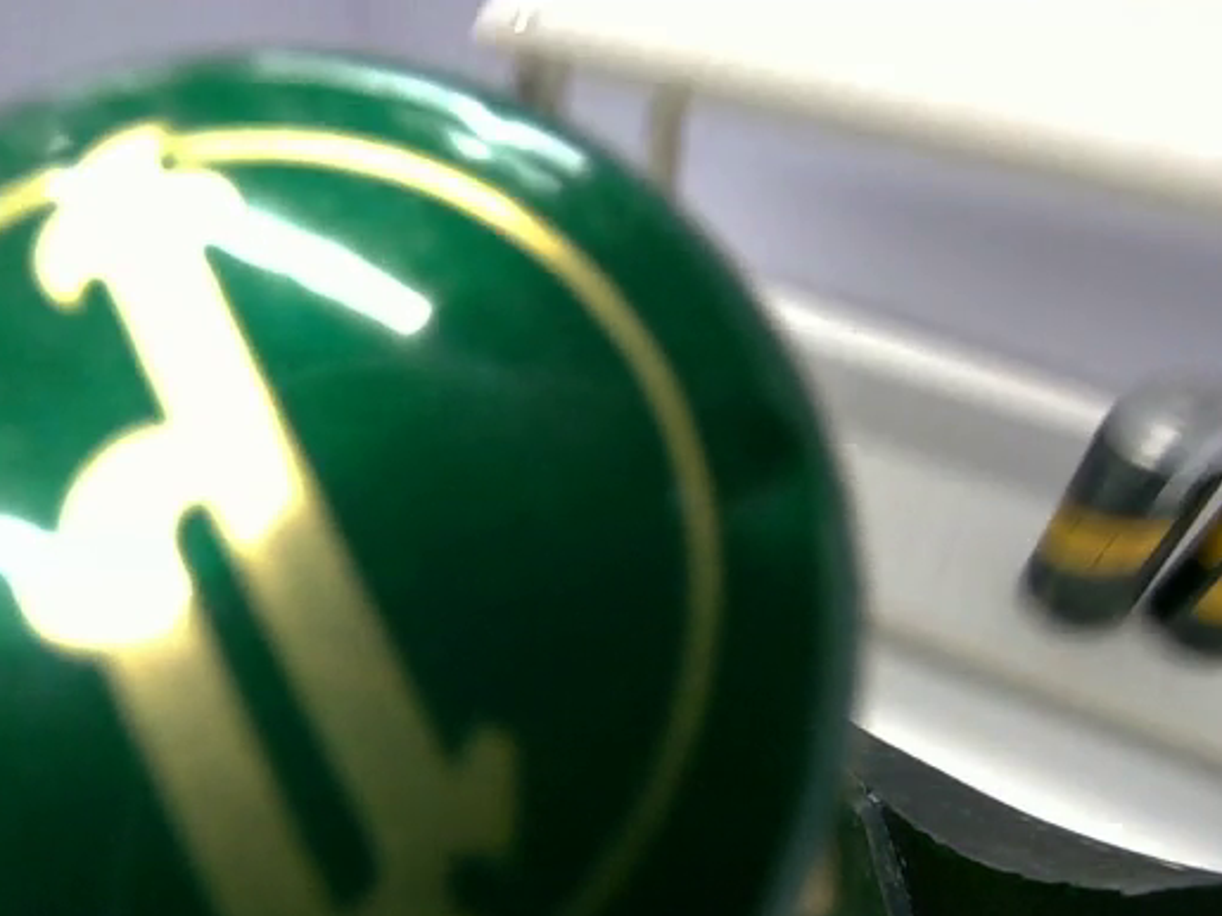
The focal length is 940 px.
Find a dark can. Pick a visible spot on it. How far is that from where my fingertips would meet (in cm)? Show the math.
Where the fingertips would meet: at (500, 668), depth ≈ 14.9 cm
Dark can: at (1170, 440), depth ≈ 41.1 cm
Ahead = object depth - fingertip depth = 41.1 - 14.9 = 26.2 cm
Right of the fingertips ≈ 28.9 cm
Down from the fingertips ≈ -6.9 cm
Distance = √(ahead² + right² + down²) = √(26.2² + 28.9² + (-6.9)²) = 39.6 cm
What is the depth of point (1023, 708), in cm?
56.6
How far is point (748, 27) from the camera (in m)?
0.37
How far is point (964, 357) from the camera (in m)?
0.74
